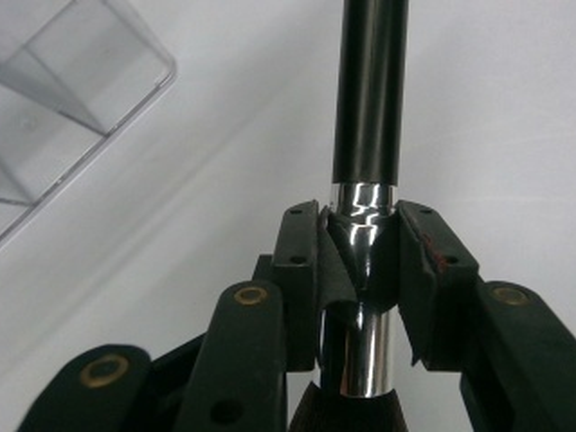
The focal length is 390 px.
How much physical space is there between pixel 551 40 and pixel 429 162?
0.074m

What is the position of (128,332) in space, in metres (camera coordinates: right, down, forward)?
(-0.062, 0.045, 0.157)

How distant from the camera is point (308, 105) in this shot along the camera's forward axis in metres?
0.161

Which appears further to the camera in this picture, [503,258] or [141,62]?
[141,62]

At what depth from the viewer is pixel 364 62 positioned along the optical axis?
0.080m

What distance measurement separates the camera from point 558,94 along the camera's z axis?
0.150 m

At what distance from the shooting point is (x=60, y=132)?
17.1 centimetres

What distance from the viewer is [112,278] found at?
0.161m

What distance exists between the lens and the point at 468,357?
0.068 meters

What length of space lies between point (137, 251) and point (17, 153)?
6.8cm

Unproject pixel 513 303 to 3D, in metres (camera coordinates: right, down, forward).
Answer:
(0.039, 0.015, 0.064)

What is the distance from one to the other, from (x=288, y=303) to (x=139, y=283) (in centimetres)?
10.4

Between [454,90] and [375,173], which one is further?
[454,90]

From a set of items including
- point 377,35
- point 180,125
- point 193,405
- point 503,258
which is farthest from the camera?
point 180,125

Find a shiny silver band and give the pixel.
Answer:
(362, 200)

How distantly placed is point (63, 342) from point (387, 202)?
143 mm

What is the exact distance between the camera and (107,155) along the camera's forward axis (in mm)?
168

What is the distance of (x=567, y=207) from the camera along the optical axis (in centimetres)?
14.5
